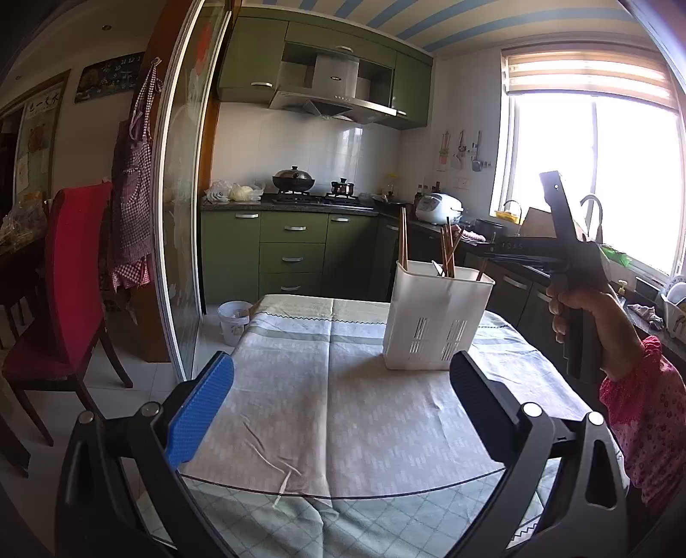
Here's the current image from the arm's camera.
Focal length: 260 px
depth order the white slotted utensil holder @ (435, 320) vs the rice cooker @ (440, 208) - farther = rice cooker
dist the white slotted utensil holder @ (435, 320) to the rice cooker @ (440, 208) (cm) = 145
foreground pick, pixel (327, 201) vs the small bin @ (234, 316) = small bin @ (234, 316)
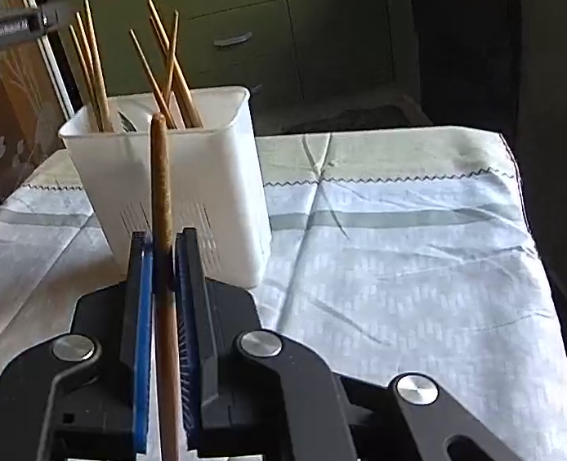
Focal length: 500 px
depth order the holder @ (193, 186) vs the pale patterned cloth @ (389, 243) - farther = pale patterned cloth
dist the holder @ (193, 186) to the pale patterned cloth @ (389, 243) (cm) = 19
foreground pick, pixel (340, 364) vs pixel (527, 454) = pixel (527, 454)
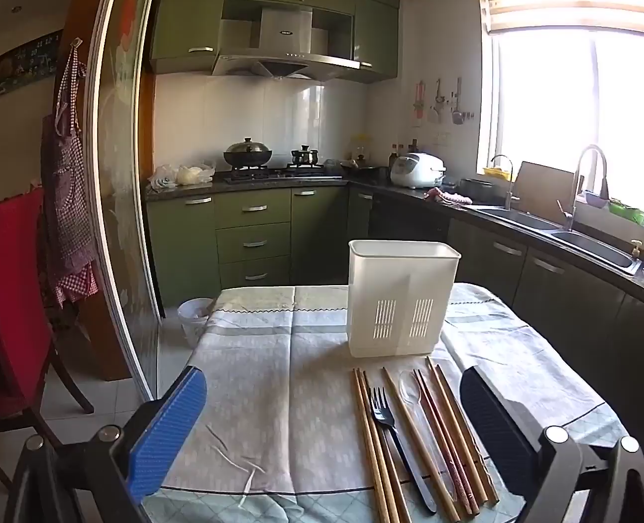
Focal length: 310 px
depth order the white slotted utensil holder @ (402, 302) vs the white bin @ (195, 320) - farther = white bin
dist the pale patterned cloth @ (260, 357) to the white slotted utensil holder @ (402, 302) (cm) = 22
foreground pick, the pale patterned cloth @ (260, 357) vs the black plastic fork @ (397, 444) = black plastic fork
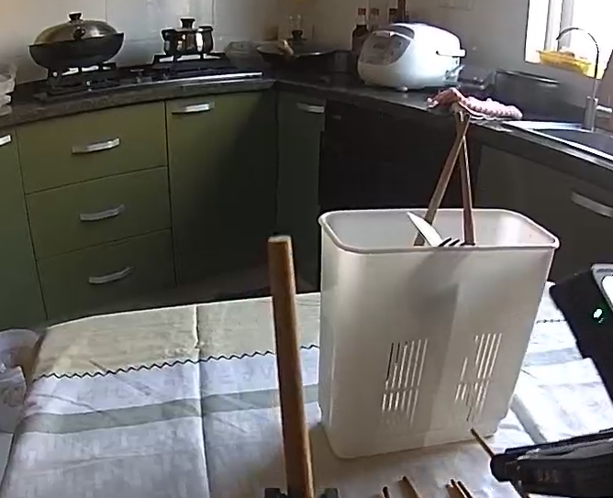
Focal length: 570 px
depth order the white slotted utensil holder @ (432, 338) vs pixel (344, 22) - farther = pixel (344, 22)
dist pixel (460, 302) to the white slotted utensil holder @ (432, 338) (cm) = 3
foreground pick, pixel (460, 302) vs pixel (487, 7) = pixel (460, 302)
